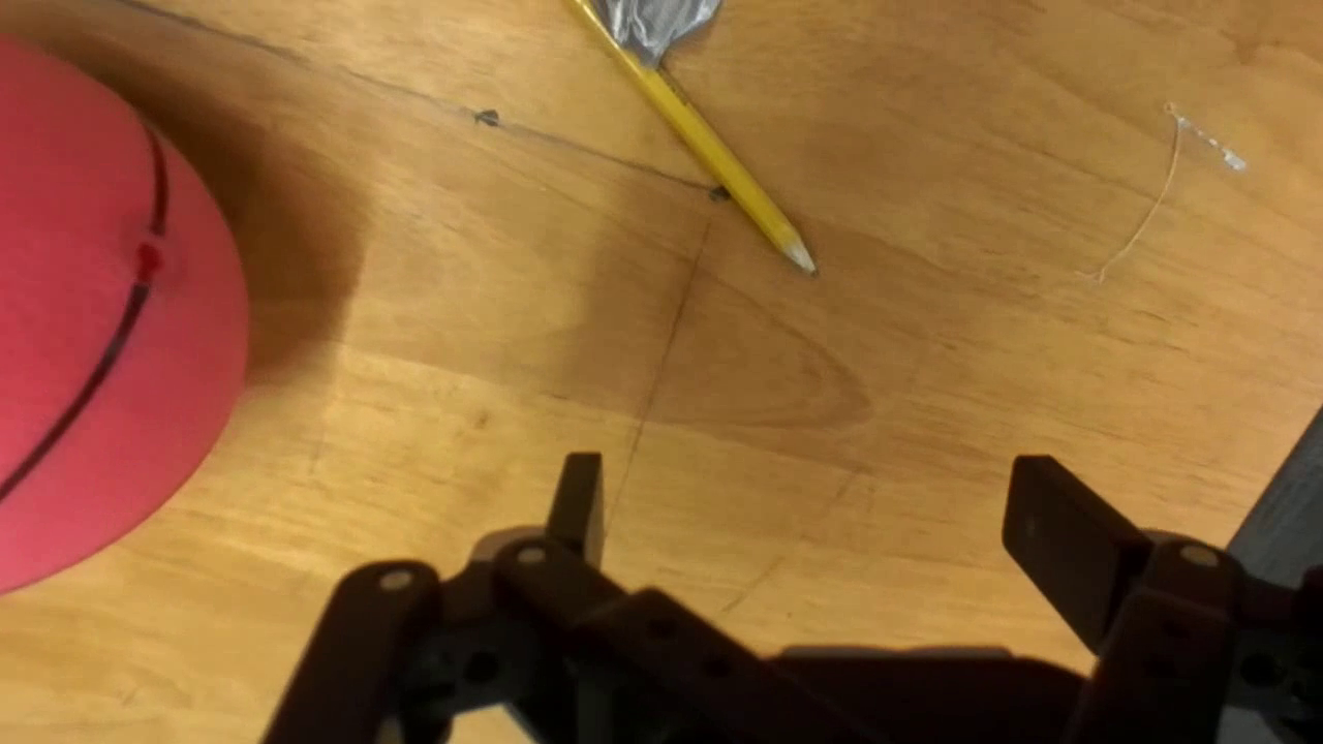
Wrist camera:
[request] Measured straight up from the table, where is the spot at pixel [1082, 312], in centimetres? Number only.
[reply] 0.0
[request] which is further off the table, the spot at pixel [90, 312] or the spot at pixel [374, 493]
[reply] spot at pixel [90, 312]
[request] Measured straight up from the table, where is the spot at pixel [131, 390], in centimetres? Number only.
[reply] 8.3
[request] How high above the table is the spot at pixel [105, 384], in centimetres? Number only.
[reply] 8.7
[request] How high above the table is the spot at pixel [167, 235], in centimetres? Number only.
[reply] 6.5
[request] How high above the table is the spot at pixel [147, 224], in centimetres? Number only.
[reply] 6.8
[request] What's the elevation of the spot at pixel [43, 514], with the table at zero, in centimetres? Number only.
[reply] 9.4
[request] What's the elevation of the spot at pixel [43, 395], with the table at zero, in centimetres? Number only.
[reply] 9.5
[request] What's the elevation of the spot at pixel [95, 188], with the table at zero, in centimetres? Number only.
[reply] 7.3
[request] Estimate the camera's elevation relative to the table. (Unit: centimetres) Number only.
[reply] 22.0
